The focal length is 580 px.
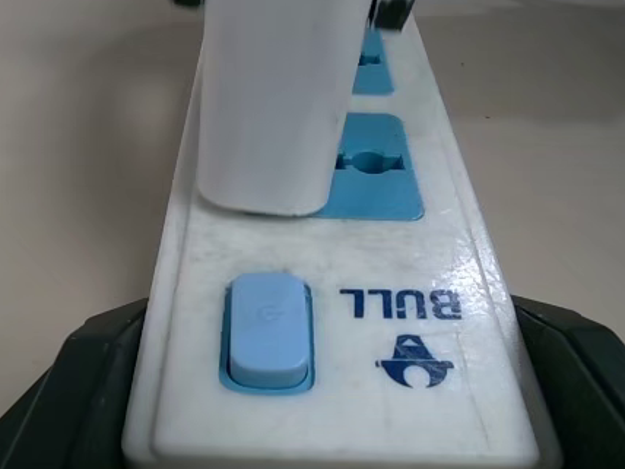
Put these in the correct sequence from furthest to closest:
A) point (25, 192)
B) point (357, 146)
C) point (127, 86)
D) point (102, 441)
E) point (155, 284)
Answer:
1. point (127, 86)
2. point (25, 192)
3. point (357, 146)
4. point (155, 284)
5. point (102, 441)

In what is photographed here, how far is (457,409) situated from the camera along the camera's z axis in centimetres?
7.5

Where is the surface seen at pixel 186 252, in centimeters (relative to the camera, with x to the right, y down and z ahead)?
(-2.1, 0.3, 9.3)

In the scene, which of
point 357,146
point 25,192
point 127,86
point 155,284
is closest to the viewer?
point 155,284

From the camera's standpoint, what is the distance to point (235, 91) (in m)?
0.08

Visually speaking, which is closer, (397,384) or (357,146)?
(397,384)

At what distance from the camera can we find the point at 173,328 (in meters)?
0.08

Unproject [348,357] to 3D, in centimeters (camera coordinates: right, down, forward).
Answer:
(0.5, 1.7, 8.1)

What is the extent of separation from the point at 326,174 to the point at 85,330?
0.04 m

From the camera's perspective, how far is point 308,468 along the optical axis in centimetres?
7.1

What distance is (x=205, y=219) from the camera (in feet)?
0.32

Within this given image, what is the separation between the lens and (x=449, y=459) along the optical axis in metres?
0.07

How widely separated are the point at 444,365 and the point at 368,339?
0.43 inches

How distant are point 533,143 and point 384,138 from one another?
0.09 metres

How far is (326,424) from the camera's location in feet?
0.24

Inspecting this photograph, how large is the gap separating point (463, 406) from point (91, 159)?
12.2cm

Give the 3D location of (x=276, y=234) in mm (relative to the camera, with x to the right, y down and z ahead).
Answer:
(-6, 0, 96)

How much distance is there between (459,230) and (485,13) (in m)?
0.18

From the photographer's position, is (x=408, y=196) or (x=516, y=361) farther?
(x=408, y=196)

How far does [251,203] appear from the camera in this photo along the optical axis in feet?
0.31

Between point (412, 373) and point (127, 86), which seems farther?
point (127, 86)

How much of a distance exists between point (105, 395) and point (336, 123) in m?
0.05

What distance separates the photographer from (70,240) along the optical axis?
0.13 m
